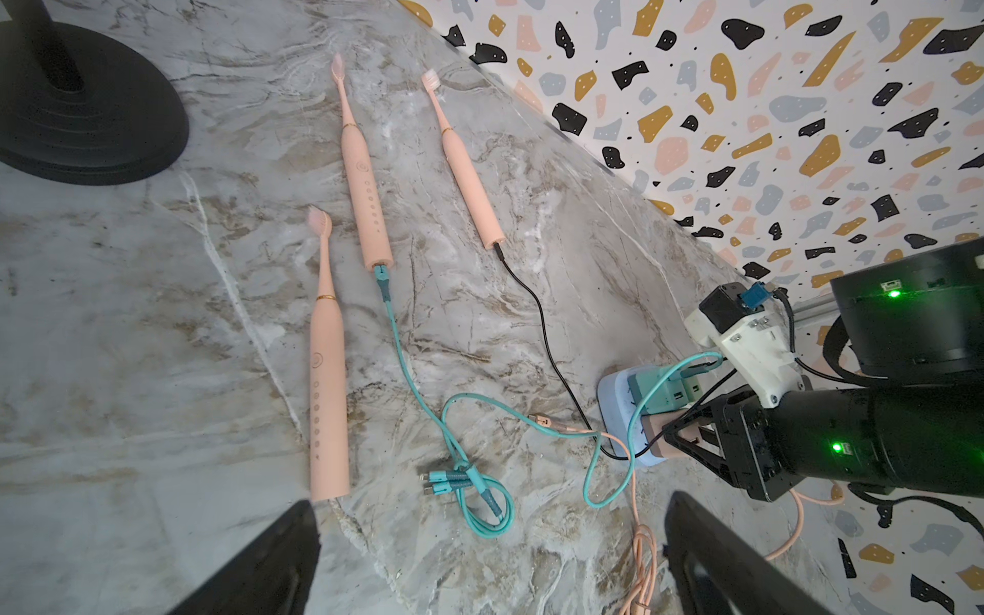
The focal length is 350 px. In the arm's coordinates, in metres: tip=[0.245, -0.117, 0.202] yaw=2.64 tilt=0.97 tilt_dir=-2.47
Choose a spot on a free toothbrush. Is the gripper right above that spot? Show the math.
Free toothbrush: at (329, 415)
Where the gripper would land: (353, 490)
Error right in the picture ≈ -0.026 m
Error up in the picture ≈ 0.045 m
Picture right, in the arm's axes = (cos(yaw), sin(yaw)) = (cos(2.64), sin(2.64)) = (-0.877, 0.481)
Picture up, in the arm's axes = (-sin(yaw), cos(yaw)) = (-0.481, -0.877)
Move = error right × picture right + error up × picture up = -0.026 × (-0.877, 0.481) + 0.045 × (-0.481, -0.877) = (0.001, -0.052) m
Goal = tip + move = (0.245, -0.117) + (0.001, -0.052) = (0.246, -0.169) m
Length of the move = √(0.001² + (-0.052)²) = 0.052 m
Lined up (within 0.02 m)? 0.052 ≥ 0.02, so no
